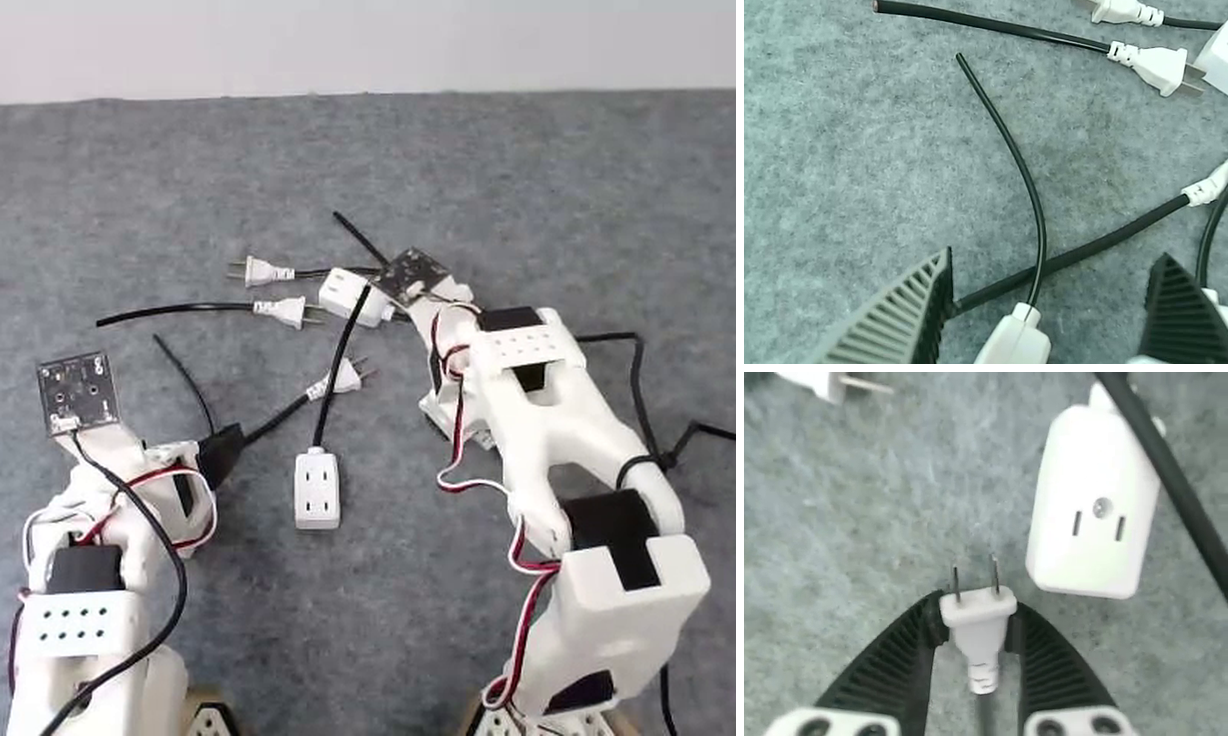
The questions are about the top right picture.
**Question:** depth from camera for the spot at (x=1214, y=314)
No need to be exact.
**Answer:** That's 9 cm.

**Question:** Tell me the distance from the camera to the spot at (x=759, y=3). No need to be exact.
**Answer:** That's 20 cm.

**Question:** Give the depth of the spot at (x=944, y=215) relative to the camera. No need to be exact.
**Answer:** The camera is 17 cm from the spot at (x=944, y=215).

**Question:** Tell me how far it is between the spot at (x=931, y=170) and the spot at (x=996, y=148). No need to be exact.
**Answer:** It's about 3 cm.

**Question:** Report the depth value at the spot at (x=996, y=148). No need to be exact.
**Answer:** Maybe 19 cm.

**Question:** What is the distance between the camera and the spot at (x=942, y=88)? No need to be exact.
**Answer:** It's roughly 19 cm from the lens.

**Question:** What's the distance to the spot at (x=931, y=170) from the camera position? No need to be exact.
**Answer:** It's roughly 18 cm from the lens.

